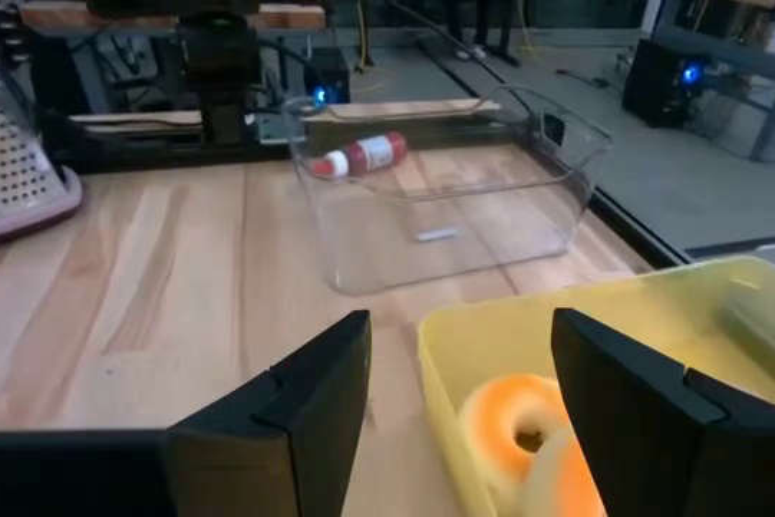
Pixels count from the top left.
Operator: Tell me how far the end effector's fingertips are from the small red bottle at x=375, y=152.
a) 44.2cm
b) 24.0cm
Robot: a) 44.2cm
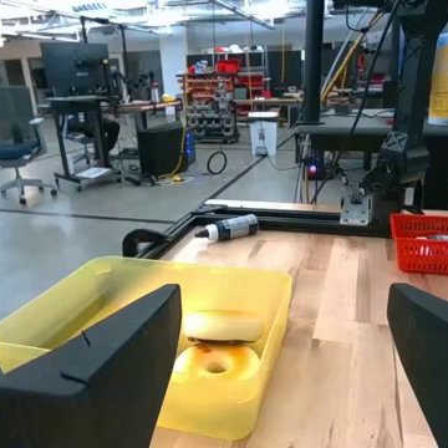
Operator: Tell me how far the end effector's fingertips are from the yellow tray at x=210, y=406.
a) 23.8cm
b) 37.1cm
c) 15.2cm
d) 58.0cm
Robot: a) 23.8cm
